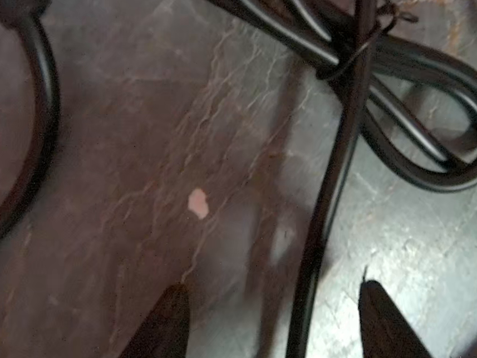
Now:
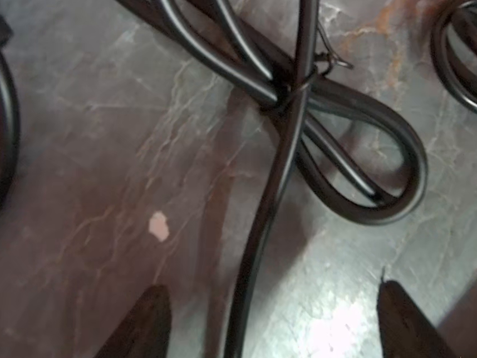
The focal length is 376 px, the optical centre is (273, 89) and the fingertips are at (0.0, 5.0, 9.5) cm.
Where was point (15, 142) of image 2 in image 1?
[55, 114]
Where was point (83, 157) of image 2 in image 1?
[122, 131]
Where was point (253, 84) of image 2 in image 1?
[310, 45]
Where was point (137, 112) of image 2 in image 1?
[176, 86]
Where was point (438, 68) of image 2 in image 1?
out of view
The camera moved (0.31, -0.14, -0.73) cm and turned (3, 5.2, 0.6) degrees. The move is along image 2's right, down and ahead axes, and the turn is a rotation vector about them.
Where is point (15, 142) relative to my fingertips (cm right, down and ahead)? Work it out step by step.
Same point in image 1: (55, 114)
Lens distortion: small
Without the rotation = (55, 114) rotated by (-3, -5.2, -0.6) degrees = (6, 139)
Disparity in x = 6 - 15 = -9 px, too small to triangulate
Depth by eye ≈ 9.1 cm
Right of the camera = (x - centre x) · depth / focal length = (15 - 273) · 9.1 / 376 = -6.2 cm
Down from the camera = (y - centre y) · depth / focal length = (142 - 89) · 9.1 / 376 = 1.3 cm
Offset = (right, down, depth) - fingertips = (-6.2, 1.3, 9.1) - (0.0, 5.0, 9.5) = (-6.2, -3.7, -0.4) cm
Between the fingers? no
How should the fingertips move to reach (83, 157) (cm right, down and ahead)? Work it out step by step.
Same point in image 1: (122, 131)
Lens distortion: small
Without the rotation = (122, 131) rotated by (-3, -5.2, -0.6) degrees = (80, 155)
Disparity in x = 80 - 83 = -3 px, too small to triangulate
Depth by eye ≈ 10.1 cm
Right of the camera = (x - centre x) · depth / focal length = (83 - 273) · 10.1 / 376 = -5.1 cm
Down from the camera = (y - centre y) · depth / focal length = (157 - 89) · 10.1 / 376 = 1.8 cm
Offset = (right, down, depth) - fingertips = (-5.1, 1.8, 10.1) - (0.0, 5.0, 9.5) = (-5.1, -3.2, 0.6) cm
Between the fingers? no
